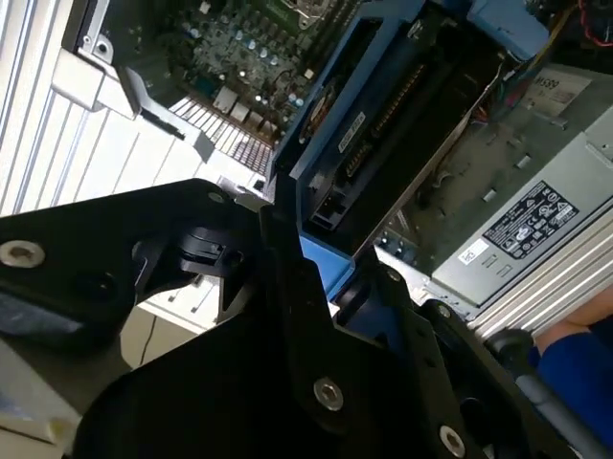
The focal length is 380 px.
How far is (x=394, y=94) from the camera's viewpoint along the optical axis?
12.5 cm

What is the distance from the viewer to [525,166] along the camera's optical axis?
0.31 m

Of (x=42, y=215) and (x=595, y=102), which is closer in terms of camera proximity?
(x=42, y=215)

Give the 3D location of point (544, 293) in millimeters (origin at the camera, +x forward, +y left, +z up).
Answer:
(570, -362, -97)

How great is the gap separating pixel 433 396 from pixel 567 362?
0.74 meters

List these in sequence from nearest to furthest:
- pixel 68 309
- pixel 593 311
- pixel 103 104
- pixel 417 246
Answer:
pixel 68 309 < pixel 103 104 < pixel 417 246 < pixel 593 311

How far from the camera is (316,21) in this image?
37.2 cm

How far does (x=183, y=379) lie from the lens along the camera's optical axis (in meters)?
0.06

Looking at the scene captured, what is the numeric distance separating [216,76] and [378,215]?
33.2 cm

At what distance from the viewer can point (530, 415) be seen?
0.285 ft

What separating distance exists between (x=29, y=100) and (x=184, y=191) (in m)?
0.47

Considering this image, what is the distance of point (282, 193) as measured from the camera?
0.14m

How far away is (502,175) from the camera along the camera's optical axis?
33.2 cm

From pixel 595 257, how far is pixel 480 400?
22.58 inches

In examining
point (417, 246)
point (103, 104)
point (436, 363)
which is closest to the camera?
point (436, 363)

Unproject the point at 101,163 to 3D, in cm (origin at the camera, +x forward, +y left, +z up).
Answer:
(47.8, 26.0, 8.3)

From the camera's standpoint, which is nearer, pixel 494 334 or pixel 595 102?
pixel 595 102

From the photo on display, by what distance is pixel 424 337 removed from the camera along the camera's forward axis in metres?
0.09

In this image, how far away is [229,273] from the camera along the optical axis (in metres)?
0.11

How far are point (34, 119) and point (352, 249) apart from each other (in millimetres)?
486

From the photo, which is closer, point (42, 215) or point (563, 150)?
point (42, 215)

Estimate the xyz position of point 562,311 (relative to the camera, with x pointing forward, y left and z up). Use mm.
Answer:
(589, -403, -130)

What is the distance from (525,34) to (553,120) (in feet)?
0.79
